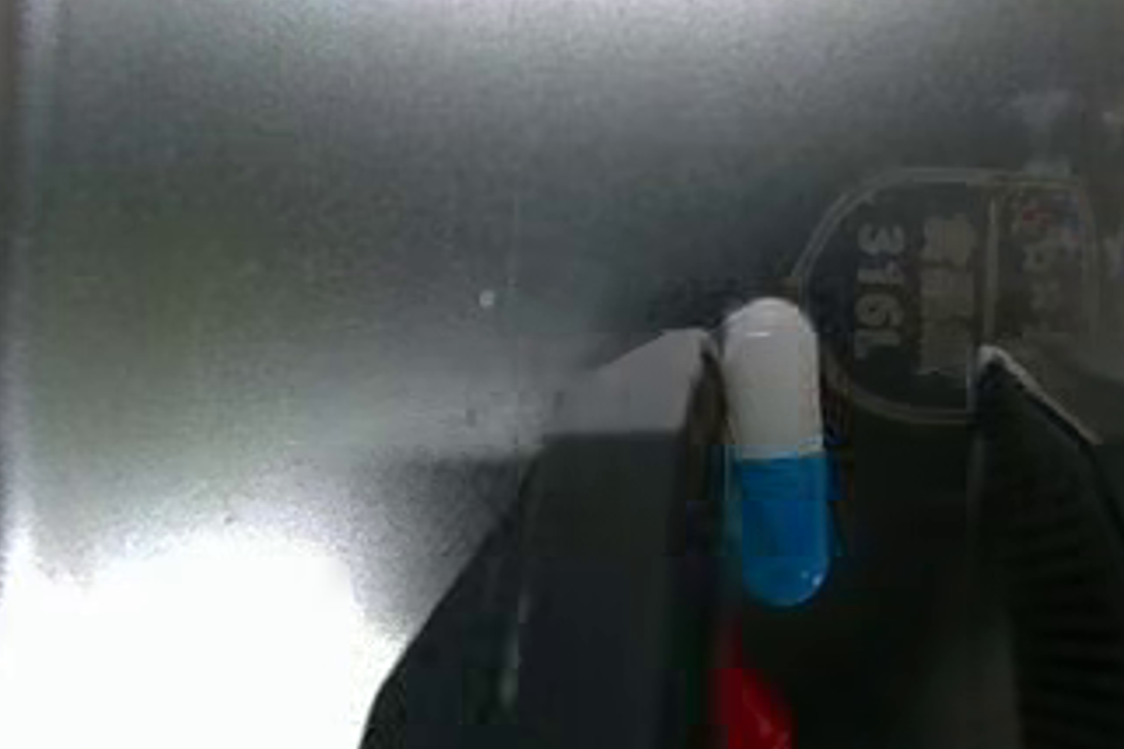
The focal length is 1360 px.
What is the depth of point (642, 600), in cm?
6.7
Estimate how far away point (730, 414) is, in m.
0.098
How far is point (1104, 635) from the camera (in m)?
0.070
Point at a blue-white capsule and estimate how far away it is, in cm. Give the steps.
Location: (768, 348)
Edges: (774, 298), (780, 603)
Span in pixels = √((780 − 774)² + (603 − 298)²) = 305 px
True span ≈ 2.2 cm
Depth = focal length × true span / span in pixels = 1360 × 2.2 / 305 = 9.8 cm
